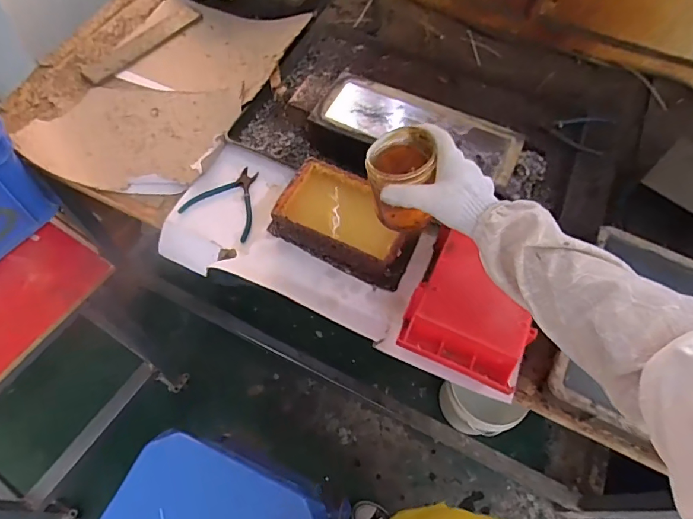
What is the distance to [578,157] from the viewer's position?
0.849 m

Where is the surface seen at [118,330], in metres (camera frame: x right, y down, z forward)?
(-0.686, 0.213, 1.345)

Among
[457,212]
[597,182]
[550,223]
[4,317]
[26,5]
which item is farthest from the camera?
[26,5]

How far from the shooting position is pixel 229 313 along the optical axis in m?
1.422

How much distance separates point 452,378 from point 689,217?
49.8 cm

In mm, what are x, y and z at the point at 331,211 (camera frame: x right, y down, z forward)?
(-26, -82, 776)

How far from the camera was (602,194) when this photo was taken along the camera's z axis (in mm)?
879

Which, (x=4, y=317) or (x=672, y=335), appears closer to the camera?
(x=672, y=335)

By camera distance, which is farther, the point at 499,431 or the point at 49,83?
the point at 499,431

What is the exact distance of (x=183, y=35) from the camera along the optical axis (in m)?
1.041

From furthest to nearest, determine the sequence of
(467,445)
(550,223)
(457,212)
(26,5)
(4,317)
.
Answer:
(26,5) > (467,445) > (4,317) > (457,212) > (550,223)

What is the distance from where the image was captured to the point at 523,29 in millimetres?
1104

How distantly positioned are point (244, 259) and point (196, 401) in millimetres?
828

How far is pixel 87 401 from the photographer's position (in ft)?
4.563

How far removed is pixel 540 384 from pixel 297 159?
548 millimetres

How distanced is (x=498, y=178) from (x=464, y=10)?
2.072 ft

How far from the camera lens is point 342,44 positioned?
3.425 feet

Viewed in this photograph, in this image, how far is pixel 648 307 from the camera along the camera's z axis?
376mm

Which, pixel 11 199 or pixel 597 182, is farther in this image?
pixel 597 182

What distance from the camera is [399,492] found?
4.256 ft

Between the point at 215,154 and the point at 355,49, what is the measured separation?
424 millimetres

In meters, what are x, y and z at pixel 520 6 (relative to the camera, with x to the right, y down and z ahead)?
(0.408, -0.594, 1.084)

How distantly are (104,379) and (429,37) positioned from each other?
1.370 metres
